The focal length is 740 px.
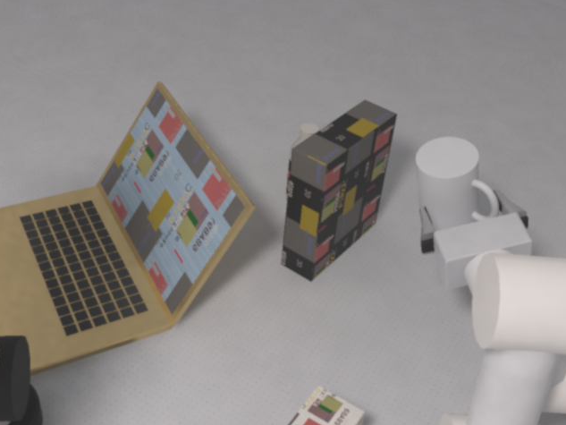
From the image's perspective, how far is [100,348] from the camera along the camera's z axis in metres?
0.976

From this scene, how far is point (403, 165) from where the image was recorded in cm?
136.9

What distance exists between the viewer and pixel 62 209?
1180 millimetres

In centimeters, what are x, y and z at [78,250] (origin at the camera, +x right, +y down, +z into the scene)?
(-30.2, 5.7, 111.1)

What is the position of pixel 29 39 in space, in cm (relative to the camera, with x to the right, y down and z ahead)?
(-54.7, -37.4, 163.0)

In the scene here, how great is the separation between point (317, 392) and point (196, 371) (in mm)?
185

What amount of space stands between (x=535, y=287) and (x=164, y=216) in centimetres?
61.3

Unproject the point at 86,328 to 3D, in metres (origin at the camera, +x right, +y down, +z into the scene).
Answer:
(-0.260, 0.154, 0.997)

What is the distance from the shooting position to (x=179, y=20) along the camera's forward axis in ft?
5.788

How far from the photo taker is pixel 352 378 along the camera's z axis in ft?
3.205

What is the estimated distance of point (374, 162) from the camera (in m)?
1.103

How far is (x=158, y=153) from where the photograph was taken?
3.693ft

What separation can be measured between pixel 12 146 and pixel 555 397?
1.003 meters

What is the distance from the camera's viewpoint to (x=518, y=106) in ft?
5.166

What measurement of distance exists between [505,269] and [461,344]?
1.485 feet

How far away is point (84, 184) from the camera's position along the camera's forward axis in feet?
4.115

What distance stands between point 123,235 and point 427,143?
0.487 m
